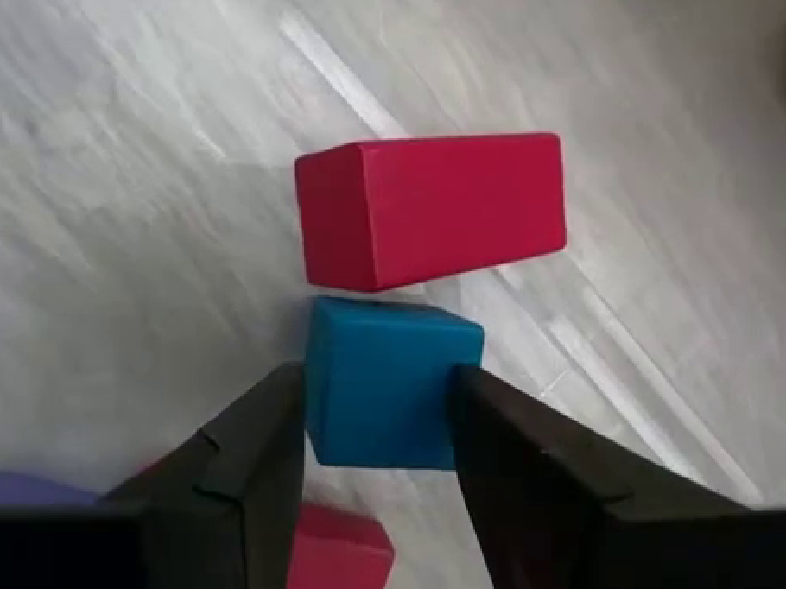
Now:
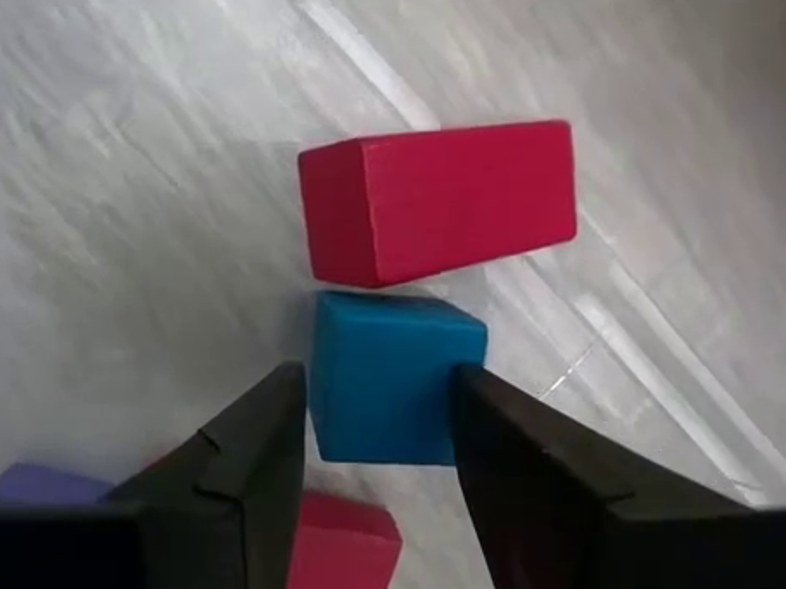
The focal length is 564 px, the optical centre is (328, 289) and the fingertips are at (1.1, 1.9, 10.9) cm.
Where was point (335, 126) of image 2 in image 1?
[332, 137]
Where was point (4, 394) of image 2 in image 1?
out of view
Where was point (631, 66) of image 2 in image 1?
[615, 84]
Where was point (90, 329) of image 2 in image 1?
[80, 334]
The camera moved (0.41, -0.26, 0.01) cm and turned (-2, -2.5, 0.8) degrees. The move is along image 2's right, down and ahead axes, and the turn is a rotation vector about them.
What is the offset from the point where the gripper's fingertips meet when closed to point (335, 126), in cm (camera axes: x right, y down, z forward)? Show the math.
Match in image 1: (332, 137)
Lens distortion: small, but there's too little parallax to triangulate reliably
Depth ≈ 12.0 cm
Right of the camera = (x − centre x) × depth / focal length = (335 − 328) × 12.0 / 564 = 0.1 cm
Down from the camera = (y − centre y) × depth / focal length = (126 − 289) × 12.0 / 564 = -3.5 cm
Offset = (right, down, depth) − fingertips = (0.1, -3.5, 12.0) − (1.1, 1.9, 10.9) = (-1.0, -5.4, 1.1) cm
If I closed now, would that point be between the fingertips? no
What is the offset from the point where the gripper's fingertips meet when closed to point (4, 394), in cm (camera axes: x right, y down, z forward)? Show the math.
Match in image 1: out of view, so can't triangulate
Depth ≈ 12.2 cm
Right of the camera = (x − centre x) × depth / focal length = (4 − 328) × 12.2 / 564 = -7.0 cm
Down from the camera = (y − centre y) × depth / focal length = (394 − 289) × 12.2 / 564 = 2.3 cm
Offset = (right, down, depth) − fingertips = (-7.0, 2.3, 12.2) − (1.1, 1.9, 10.9) = (-8.1, 0.4, 1.3) cm
If I closed now, would that point be between the fingertips? no
